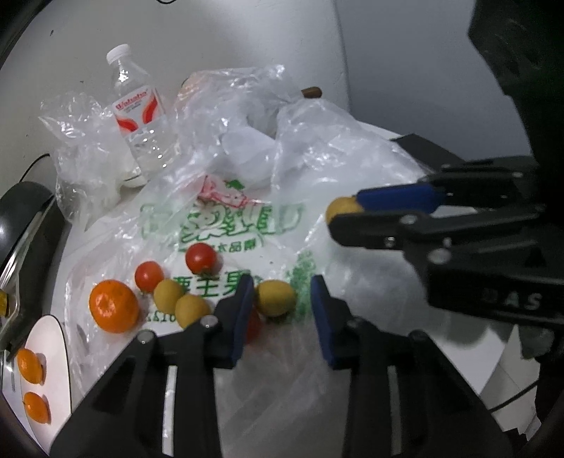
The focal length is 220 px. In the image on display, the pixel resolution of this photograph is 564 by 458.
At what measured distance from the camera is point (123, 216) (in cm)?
17.2

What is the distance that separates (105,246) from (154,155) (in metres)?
0.128

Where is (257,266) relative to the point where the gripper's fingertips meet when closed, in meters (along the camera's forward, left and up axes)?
(0.033, 0.017, 0.005)

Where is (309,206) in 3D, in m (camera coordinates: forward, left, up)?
(0.191, -0.025, 0.019)

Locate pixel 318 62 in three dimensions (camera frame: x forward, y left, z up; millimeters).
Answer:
(577, -130, 566)

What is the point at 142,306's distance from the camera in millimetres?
151

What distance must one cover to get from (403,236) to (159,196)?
0.190 m

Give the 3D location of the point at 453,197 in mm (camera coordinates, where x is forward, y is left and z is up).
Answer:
(95, -100, 18)

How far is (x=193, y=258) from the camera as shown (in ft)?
0.501

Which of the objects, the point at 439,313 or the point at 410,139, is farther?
the point at 410,139

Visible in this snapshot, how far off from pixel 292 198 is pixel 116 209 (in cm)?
31.1

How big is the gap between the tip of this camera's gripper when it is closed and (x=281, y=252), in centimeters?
4.1

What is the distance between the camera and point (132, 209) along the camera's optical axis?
0.180m

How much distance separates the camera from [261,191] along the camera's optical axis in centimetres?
19.7

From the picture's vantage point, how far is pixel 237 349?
0.072 m

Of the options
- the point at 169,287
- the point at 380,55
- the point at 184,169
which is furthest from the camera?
the point at 380,55

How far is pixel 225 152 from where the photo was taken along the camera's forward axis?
0.166 m

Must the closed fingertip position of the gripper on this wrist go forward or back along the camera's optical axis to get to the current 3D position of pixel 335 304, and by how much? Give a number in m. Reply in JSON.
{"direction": "back", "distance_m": 0.043}

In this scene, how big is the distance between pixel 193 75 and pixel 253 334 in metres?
0.269

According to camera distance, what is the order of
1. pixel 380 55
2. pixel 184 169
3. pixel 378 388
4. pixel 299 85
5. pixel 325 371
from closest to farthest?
1. pixel 378 388
2. pixel 325 371
3. pixel 184 169
4. pixel 380 55
5. pixel 299 85

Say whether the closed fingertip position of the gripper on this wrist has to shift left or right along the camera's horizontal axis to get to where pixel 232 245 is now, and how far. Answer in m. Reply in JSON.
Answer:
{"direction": "left", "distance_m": 0.042}

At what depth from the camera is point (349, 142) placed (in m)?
0.196

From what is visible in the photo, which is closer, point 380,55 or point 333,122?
point 333,122

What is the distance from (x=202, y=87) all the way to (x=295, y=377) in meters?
0.260

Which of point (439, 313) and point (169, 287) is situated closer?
point (439, 313)

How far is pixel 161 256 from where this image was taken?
183mm

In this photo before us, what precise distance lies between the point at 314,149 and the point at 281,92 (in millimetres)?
68
